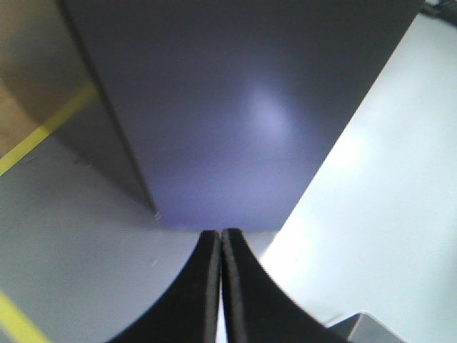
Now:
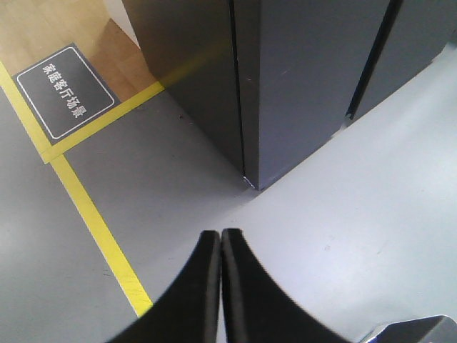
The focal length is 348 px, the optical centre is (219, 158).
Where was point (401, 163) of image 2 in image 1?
hidden
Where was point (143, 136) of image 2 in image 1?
[34, 192]
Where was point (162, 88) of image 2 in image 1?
[47, 133]
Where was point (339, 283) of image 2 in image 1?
hidden
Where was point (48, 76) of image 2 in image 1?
out of view
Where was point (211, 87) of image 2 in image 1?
[97, 138]
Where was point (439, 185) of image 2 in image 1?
[335, 183]
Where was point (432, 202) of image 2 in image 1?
[332, 200]
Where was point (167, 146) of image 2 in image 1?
[65, 198]
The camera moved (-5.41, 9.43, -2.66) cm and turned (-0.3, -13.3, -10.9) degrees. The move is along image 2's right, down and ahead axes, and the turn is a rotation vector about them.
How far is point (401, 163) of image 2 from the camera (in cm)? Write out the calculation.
In image 1: hidden, so can't triangulate
Depth by eye ~ 114.0 cm
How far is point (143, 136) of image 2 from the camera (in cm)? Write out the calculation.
In image 1: (34, 192)
Lens distortion: small
Corrected for the turn = (34, 192) rotated by (0.3, 13.3, 10.9) degrees = (125, 162)
Disparity in y = 162 - 136 = 26 px
Pixels from centre = 162 - 158 = 4 px
Depth = (focal length * move down - pixels from centre * move ahead) / disparity = (348 * 9.43 - 4 * (-2.66)) / 26 = (3281.64 - (-10.64)) / 26 = 3292.28 / 26 = 126.6 cm
